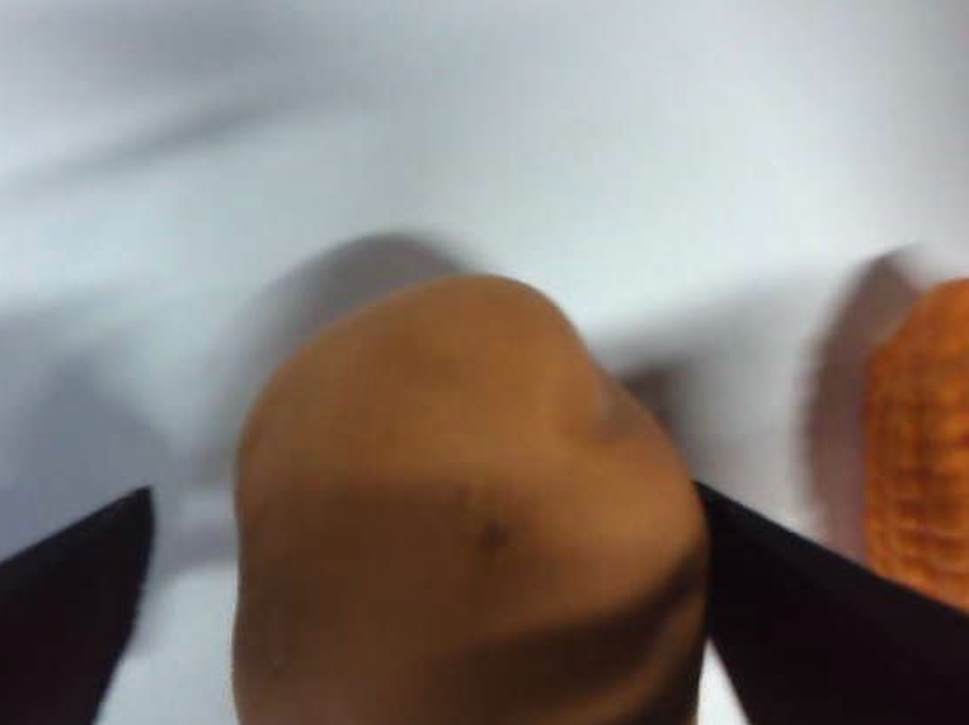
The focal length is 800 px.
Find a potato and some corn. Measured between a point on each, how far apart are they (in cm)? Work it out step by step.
Potato: pixel (472, 526), depth ≈ 9.1 cm
Corn: pixel (916, 406), depth ≈ 13.9 cm
Offset across the image ≈ 8.1 cm
Depth offset = 13.9 − 9.1 = 4.8 cm
Distance = √(offset across the image² + depth offset²) = √(8.1² + 4.8²) = 9.4 cm
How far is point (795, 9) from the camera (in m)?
0.159
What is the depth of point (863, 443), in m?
0.157
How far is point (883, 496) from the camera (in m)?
0.146
